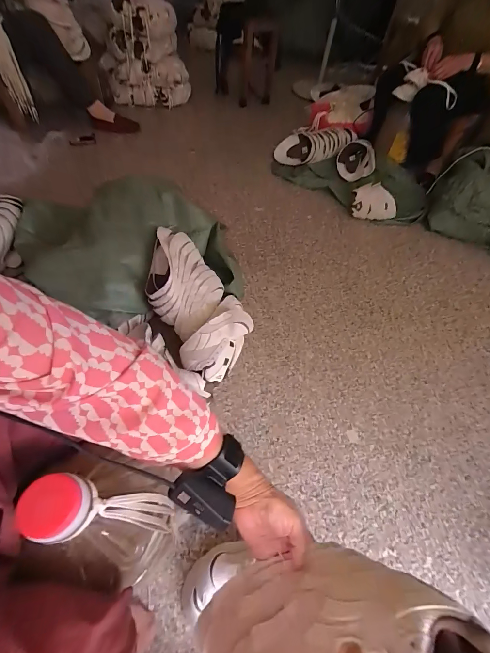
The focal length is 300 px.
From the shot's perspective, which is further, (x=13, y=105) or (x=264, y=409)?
(x=13, y=105)

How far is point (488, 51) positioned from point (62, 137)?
5.882 ft

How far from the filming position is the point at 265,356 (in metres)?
0.90

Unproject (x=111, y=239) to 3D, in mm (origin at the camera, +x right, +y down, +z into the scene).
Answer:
(-368, -240, 832)

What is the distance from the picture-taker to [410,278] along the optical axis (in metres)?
1.14

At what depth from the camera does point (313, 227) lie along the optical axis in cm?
123.9

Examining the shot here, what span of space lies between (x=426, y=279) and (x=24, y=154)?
175.1 cm

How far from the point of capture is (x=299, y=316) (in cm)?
99.5

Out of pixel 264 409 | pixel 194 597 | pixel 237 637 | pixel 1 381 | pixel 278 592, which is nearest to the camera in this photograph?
pixel 1 381

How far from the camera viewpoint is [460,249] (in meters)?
1.25

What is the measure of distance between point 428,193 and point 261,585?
5.191 ft

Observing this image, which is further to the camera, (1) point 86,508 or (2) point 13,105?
(2) point 13,105

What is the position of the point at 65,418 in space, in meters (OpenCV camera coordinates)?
(-0.166, 0.085, 0.278)

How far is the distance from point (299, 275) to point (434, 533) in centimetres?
80.3

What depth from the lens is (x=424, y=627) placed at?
0.27 m

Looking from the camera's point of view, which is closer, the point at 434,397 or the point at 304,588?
the point at 304,588

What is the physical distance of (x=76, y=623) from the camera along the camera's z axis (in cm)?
26.5

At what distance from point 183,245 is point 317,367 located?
51.3cm

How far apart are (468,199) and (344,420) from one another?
103.5cm

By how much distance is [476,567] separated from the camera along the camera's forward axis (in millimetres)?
655

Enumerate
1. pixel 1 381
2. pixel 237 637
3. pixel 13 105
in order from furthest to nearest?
1. pixel 13 105
2. pixel 237 637
3. pixel 1 381

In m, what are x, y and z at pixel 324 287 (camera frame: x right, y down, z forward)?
(0.282, -0.137, 1.074)

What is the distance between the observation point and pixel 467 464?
2.558 ft
